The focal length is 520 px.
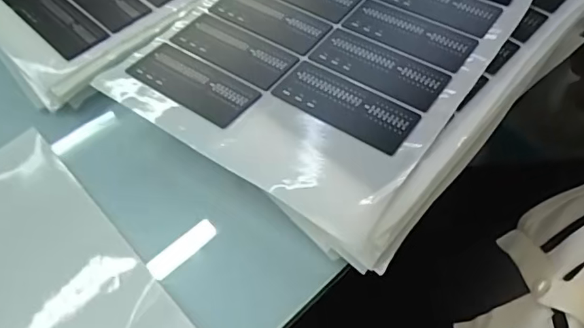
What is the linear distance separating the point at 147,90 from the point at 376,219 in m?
0.177

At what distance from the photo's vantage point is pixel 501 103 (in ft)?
1.022

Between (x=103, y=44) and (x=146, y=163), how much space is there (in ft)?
0.347

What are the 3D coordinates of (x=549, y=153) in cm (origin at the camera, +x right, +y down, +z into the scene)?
(48.3, -1.8, 91.3)

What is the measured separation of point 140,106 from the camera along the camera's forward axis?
13.51 inches

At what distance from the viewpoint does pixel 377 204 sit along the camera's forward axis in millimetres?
281

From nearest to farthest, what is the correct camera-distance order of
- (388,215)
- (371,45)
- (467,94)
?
1. (388,215)
2. (467,94)
3. (371,45)

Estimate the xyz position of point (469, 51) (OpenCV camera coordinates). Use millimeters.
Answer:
(120, -76, 332)

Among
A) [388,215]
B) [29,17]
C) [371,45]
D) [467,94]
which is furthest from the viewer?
[29,17]

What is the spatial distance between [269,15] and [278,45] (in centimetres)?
3.4

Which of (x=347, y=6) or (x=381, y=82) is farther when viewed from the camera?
(x=347, y=6)

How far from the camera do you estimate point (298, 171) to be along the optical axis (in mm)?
301

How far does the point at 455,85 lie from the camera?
31.8cm

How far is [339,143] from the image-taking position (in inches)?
12.09

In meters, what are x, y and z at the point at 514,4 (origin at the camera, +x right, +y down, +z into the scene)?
(0.160, -0.115, 0.345)

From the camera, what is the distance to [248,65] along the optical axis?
356 mm

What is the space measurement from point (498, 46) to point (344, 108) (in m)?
0.117

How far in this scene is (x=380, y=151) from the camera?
0.979ft

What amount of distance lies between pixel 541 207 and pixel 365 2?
0.706 ft

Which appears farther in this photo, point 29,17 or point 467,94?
point 29,17

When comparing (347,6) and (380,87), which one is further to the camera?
(347,6)

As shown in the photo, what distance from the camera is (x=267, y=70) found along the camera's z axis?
0.350 meters

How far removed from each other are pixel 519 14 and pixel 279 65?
0.175 m
